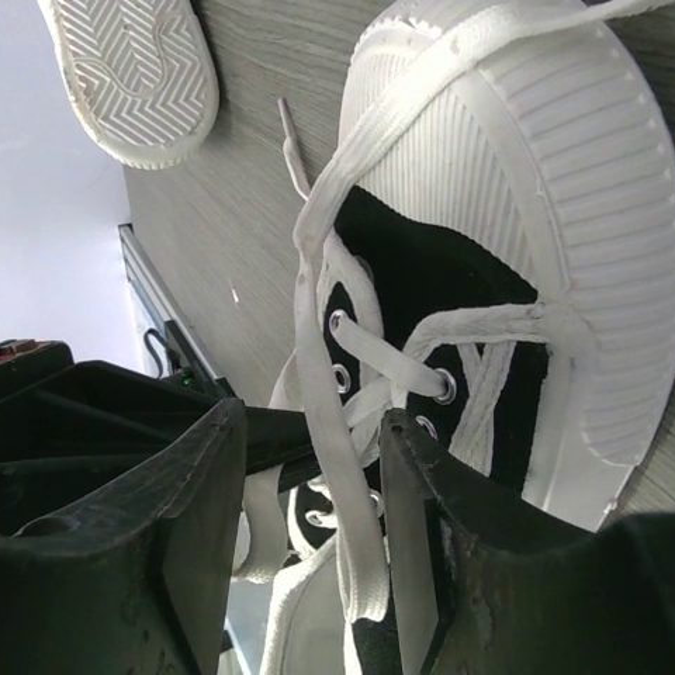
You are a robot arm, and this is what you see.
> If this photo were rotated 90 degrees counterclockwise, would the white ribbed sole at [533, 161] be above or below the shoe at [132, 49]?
Above.
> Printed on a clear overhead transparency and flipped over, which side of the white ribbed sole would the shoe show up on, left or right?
Right.
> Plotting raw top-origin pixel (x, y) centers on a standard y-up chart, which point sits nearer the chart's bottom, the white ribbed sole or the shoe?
The shoe.
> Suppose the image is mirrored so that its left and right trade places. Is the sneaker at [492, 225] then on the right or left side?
Left.
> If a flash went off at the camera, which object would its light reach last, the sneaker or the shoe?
The shoe.
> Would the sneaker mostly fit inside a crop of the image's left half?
No.
